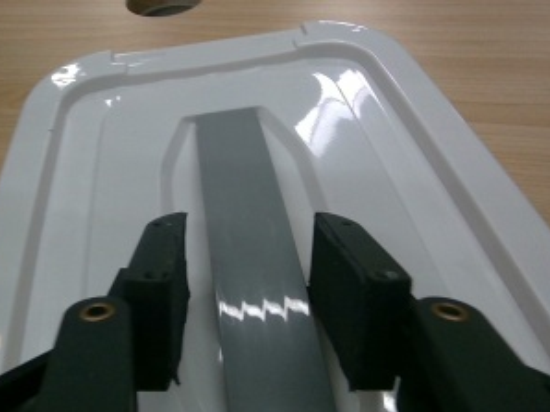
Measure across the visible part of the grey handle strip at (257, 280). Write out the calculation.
Physical span ≈ 2.2 cm
Opposite edges: (214, 289), (301, 272)
Span in pixels = √((301 - 214)² + (289 - 272)²) = 89 px
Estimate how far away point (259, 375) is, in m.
0.09
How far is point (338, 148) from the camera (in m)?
0.16
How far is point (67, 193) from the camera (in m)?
0.15
